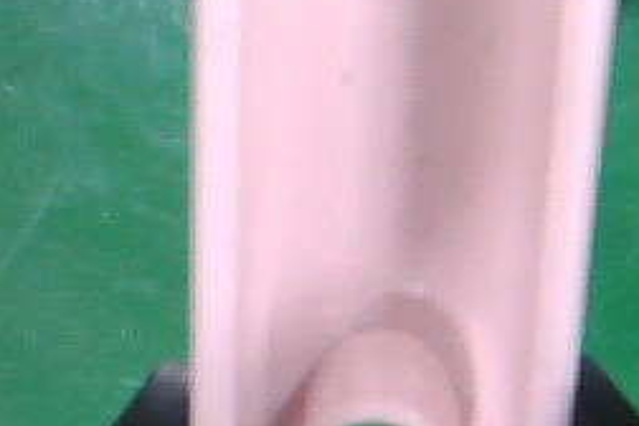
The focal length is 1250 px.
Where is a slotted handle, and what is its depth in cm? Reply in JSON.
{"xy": [404, 87], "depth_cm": 11.2}
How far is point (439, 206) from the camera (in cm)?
11.2
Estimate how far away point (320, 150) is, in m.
0.11
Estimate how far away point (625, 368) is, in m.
0.22
